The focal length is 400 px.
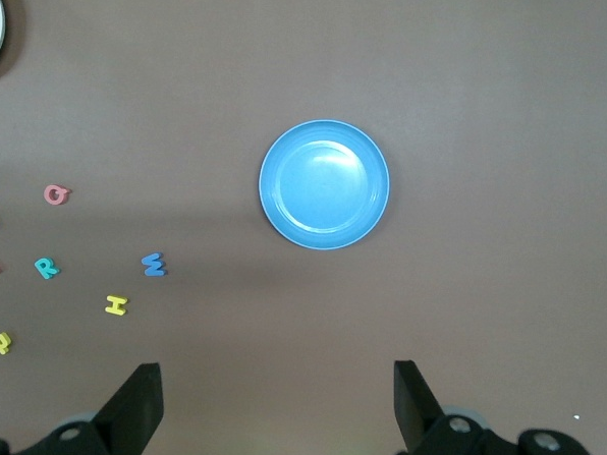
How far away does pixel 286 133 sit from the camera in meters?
0.59

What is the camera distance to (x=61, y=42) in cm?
60.5

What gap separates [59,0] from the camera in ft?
1.95

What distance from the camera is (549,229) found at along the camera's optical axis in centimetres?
61.6

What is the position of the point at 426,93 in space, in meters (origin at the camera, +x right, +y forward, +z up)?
(0.186, 0.592, 0.204)

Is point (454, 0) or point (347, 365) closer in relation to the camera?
point (454, 0)

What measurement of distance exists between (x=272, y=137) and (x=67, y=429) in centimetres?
54.3

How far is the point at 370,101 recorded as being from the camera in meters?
0.60

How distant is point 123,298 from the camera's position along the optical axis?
66.4 centimetres

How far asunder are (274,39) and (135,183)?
0.32m

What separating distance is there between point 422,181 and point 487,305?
232mm

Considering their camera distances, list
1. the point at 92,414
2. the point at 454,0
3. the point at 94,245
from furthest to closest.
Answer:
the point at 92,414 > the point at 94,245 > the point at 454,0

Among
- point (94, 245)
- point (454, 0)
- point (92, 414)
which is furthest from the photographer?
point (92, 414)

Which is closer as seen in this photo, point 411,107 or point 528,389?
point 411,107

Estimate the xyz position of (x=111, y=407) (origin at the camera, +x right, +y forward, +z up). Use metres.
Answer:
(-0.056, 0.115, -0.053)

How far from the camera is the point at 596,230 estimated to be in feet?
2.01

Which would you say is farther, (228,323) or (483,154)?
(228,323)

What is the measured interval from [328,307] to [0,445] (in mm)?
572

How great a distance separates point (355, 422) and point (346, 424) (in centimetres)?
1.6

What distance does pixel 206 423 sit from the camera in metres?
0.70

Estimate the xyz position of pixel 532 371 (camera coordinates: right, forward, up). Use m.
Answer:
(0.384, 0.656, -0.241)

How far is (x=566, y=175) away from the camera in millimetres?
601

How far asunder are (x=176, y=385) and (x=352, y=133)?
0.52 m
